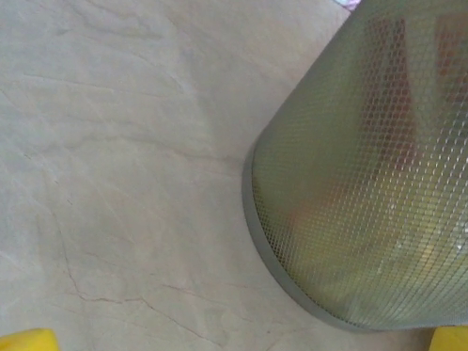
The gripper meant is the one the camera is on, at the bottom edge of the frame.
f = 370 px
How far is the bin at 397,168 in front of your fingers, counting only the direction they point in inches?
4
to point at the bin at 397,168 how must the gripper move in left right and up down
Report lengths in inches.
3 right / 0 up
